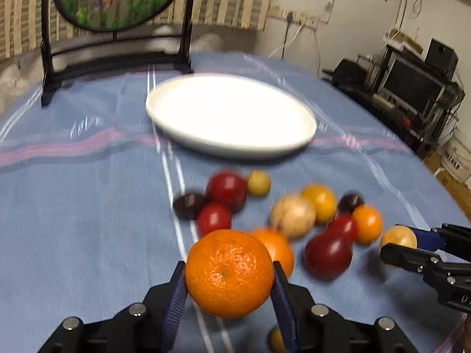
Starting at the camera, which would the arm touch after the longer straight move, the small orange fruit near (228, 274) or the dark red fruit near (226, 188)? the dark red fruit
Making a collage where they overlap and the real depth order is kept, which of the small orange fruit near (228, 274) or the pale round fruit near (293, 214) goes in front? the small orange fruit
